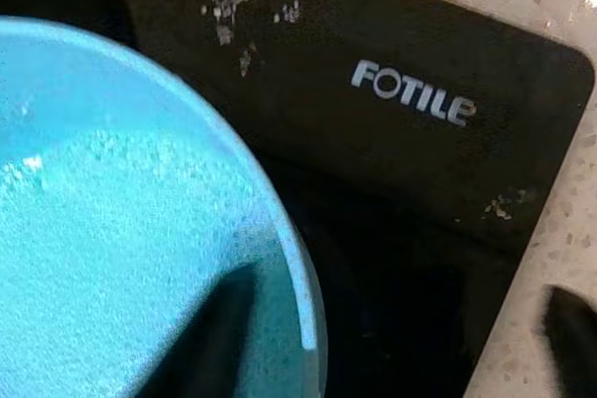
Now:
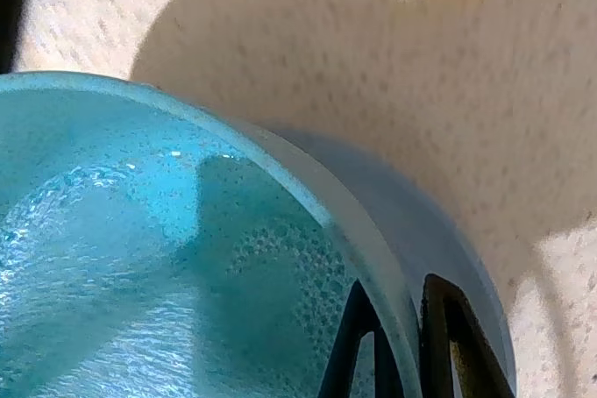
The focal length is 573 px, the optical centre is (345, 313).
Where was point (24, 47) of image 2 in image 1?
[494, 395]
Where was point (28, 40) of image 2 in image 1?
[502, 386]
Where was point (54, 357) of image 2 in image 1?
out of view
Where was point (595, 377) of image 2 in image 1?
out of view
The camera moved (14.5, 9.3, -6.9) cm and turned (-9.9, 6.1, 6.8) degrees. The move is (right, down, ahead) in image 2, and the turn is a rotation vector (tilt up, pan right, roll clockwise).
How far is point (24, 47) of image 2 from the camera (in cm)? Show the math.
In image 1: (494, 395)
Lens distortion: small
With the camera's turn undone = (494, 395) rotated by (9.9, -6.1, -6.8) degrees = (432, 281)
Parallax in x = 432 − 24 = 408 px
Pixels from centre = 432 − 345 = 87 px
Depth = (focal length × move right − pixels from centre × move ahead) / parallax = (573 × 14.5 − 87 × (-6.9)) / 408 = (8308.5 − (-600.3)) / 408 = 8908.8 / 408 = 21.8 cm
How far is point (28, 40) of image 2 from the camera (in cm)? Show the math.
In image 1: (502, 386)
Lens distortion: small
With the camera's turn undone = (502, 386) rotated by (9.9, -6.1, -6.8) degrees = (439, 271)
Parallax in x = 439 − 28 = 411 px
Pixels from centre = 439 − 345 = 94 px
Depth = (focal length × move right − pixels from centre × move ahead) / parallax = (573 × 14.5 − 94 × (-6.9)) / 411 = (8308.5 − (-648.6)) / 411 = 8957.1 / 411 = 21.8 cm
